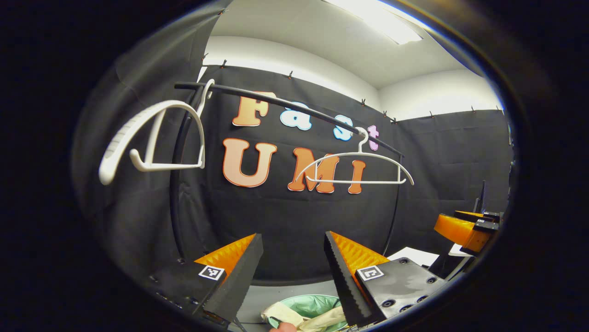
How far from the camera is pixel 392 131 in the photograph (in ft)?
4.447

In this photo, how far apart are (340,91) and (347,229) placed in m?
1.846

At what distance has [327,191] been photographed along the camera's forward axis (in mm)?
945

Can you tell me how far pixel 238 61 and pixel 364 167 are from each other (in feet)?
5.510

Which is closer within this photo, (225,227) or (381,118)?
(225,227)

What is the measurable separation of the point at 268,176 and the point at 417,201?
1.167m

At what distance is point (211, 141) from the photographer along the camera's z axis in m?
0.829

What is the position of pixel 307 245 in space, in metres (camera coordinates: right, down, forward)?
(0.090, 0.613, 0.889)

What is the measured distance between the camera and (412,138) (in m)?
1.100

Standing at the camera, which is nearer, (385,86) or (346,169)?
(346,169)

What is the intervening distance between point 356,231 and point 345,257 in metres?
1.061

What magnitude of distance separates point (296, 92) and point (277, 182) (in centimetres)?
79.7

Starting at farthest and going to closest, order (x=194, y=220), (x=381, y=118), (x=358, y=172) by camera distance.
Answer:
1. (x=381, y=118)
2. (x=358, y=172)
3. (x=194, y=220)

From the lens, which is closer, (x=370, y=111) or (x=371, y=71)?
(x=370, y=111)

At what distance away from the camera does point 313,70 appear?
1.530 meters

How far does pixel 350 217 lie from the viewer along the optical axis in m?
0.956

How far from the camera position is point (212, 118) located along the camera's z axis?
2.746ft

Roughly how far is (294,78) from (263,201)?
1125mm

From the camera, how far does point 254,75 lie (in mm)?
935

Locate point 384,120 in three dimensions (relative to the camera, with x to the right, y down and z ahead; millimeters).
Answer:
(1007, -594, 1342)

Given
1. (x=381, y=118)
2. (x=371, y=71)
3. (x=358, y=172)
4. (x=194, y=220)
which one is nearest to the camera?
(x=194, y=220)

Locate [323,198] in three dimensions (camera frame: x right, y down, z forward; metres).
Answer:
(0.193, 0.239, 0.940)

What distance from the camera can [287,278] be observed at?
830 millimetres
